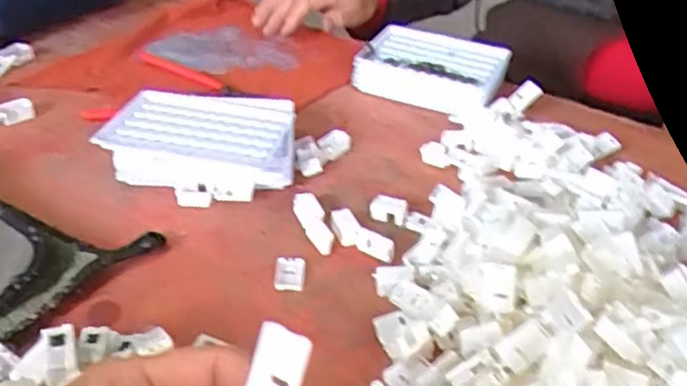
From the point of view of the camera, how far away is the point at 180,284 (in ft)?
1.42

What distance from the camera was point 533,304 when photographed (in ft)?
1.17

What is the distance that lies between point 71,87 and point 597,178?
47.5 cm

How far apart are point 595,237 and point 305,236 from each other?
19.2 centimetres

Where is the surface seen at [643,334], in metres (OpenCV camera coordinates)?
(0.145, 0.068, 0.317)

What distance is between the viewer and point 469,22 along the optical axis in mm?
1061

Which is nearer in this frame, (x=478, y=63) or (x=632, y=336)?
(x=632, y=336)

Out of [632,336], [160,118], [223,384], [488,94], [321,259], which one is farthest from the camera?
[488,94]

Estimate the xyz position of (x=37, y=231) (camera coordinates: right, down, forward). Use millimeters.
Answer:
(-198, 25, 427)

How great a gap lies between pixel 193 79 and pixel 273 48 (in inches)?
4.32

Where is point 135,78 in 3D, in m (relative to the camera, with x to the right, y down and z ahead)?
(-0.206, -0.113, 0.651)

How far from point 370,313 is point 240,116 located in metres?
0.21

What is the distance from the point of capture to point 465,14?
104.0 cm

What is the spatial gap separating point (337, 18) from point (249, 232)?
0.36m

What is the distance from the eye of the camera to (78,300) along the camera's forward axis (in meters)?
0.40

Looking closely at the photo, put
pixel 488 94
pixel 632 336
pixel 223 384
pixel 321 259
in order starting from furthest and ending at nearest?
pixel 488 94, pixel 321 259, pixel 632 336, pixel 223 384

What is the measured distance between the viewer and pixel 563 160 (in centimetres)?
51.6

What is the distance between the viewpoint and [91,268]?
41.5cm

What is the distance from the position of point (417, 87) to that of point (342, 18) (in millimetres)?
171

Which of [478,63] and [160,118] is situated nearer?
[160,118]

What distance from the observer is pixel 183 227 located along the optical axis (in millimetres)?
467

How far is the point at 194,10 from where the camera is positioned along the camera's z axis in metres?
0.78

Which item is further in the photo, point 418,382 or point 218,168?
point 218,168
